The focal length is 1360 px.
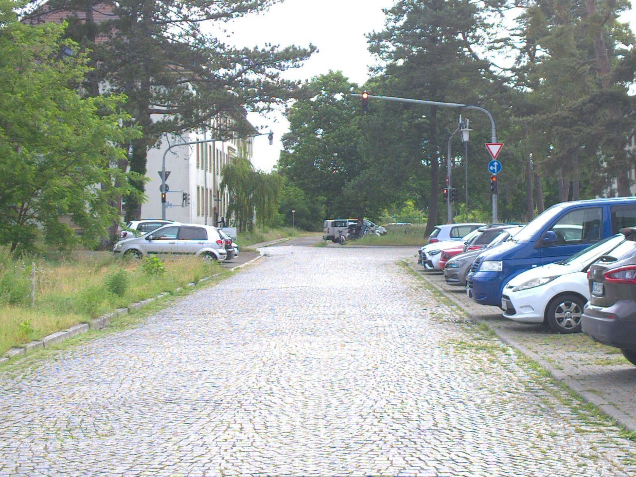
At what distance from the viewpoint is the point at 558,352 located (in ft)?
55.8

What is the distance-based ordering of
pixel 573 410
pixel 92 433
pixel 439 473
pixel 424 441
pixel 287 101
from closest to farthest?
pixel 439 473 < pixel 424 441 < pixel 92 433 < pixel 573 410 < pixel 287 101

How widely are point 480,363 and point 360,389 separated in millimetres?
3242

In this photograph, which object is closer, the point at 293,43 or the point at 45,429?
the point at 45,429

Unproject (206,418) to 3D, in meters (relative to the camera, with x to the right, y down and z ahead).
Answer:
(-0.88, 1.42, 10.79)

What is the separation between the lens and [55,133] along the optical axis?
141 ft

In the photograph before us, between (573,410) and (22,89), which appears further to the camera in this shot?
(22,89)

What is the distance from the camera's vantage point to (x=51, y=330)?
61.1ft

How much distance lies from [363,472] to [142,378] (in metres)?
5.77

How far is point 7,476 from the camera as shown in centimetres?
837

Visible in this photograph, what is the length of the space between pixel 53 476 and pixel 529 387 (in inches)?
252

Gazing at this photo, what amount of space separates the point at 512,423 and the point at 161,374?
4667 mm

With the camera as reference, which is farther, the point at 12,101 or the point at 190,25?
the point at 190,25

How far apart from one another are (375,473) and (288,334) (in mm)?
10665

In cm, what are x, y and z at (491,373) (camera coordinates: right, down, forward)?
(184, 142, 1440)

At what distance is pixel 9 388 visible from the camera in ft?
43.6

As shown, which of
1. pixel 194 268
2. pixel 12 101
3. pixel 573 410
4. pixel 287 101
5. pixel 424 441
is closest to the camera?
pixel 424 441

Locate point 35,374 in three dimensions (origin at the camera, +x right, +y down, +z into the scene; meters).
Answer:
(-3.05, 1.46, 14.76)

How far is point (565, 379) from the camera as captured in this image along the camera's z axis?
46.4 ft

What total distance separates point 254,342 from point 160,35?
164 ft

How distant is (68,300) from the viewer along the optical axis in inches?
881

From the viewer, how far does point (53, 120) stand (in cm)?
4227

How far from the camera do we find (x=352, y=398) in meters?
12.0
